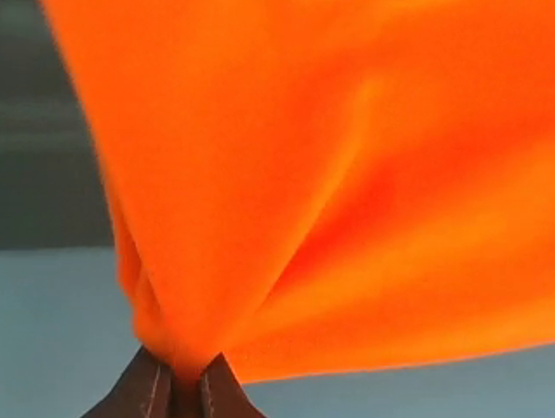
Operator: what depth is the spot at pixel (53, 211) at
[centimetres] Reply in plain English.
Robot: From the lens, the spot at pixel (53, 211) is about 26.9 cm away.
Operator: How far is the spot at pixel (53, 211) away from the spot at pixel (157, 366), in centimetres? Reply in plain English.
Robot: The actual distance between the spot at pixel (53, 211) and the spot at pixel (157, 366) is close to 16.3 cm.
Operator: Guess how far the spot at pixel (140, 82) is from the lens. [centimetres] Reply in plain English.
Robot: Looking through the camera, the spot at pixel (140, 82) is about 19.7 cm away.
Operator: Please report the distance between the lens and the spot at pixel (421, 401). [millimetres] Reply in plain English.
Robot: From the lens, the spot at pixel (421, 401) is about 471 mm away.
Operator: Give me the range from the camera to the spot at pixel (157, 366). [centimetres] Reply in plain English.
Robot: Seen from the camera, the spot at pixel (157, 366) lies at a depth of 12.4 cm.
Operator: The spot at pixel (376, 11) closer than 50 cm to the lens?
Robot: Yes
